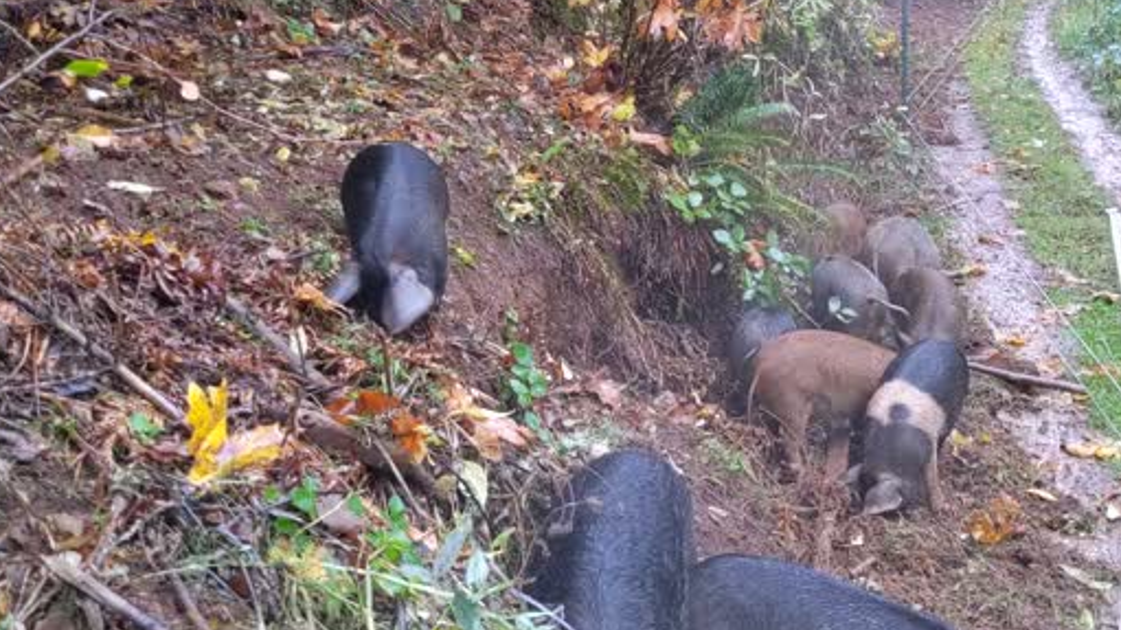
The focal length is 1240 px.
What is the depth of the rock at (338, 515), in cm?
303.9
